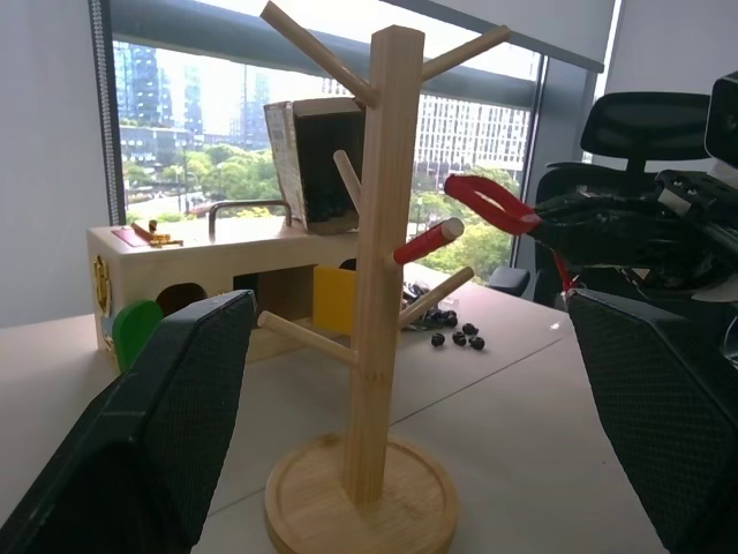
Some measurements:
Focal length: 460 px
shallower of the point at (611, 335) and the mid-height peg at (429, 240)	the point at (611, 335)
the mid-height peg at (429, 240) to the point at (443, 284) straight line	3.3 inches
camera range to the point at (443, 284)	11.2 inches
